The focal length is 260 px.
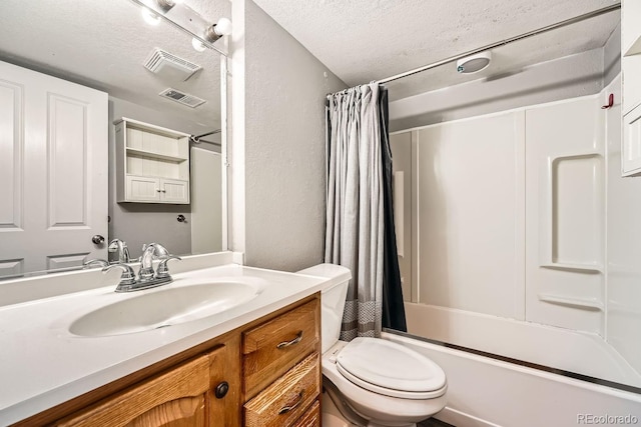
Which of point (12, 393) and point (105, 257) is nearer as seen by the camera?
point (12, 393)

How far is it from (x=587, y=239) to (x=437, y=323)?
43.4 inches

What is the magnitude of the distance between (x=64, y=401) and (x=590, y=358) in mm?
2325

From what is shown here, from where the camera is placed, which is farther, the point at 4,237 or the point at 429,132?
the point at 429,132

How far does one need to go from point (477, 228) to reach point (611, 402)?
109cm

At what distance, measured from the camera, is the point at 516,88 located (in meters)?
1.82

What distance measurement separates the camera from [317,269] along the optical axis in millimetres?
1395

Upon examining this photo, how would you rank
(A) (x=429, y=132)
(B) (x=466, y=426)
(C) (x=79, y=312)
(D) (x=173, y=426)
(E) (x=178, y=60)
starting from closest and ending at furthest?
1. (D) (x=173, y=426)
2. (C) (x=79, y=312)
3. (E) (x=178, y=60)
4. (B) (x=466, y=426)
5. (A) (x=429, y=132)

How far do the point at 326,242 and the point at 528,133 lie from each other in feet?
5.13

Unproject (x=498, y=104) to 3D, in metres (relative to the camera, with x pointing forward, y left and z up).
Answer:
(1.87, -1.29, 0.79)

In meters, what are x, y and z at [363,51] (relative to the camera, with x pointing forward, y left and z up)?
(1.61, -0.27, 1.02)

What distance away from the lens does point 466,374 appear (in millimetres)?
1308

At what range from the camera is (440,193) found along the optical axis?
2.04 m

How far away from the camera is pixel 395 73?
1.90 m

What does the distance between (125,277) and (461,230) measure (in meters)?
2.05

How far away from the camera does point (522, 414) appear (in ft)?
3.93

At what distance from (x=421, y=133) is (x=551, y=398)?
178cm

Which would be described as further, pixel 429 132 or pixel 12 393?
pixel 429 132

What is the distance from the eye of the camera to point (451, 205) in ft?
6.56

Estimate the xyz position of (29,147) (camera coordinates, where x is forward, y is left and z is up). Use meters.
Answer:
(0.72, 0.82, 0.19)

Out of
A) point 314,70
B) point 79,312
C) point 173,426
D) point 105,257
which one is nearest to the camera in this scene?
point 173,426

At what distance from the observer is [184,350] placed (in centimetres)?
49

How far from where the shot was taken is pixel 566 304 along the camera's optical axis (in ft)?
5.36
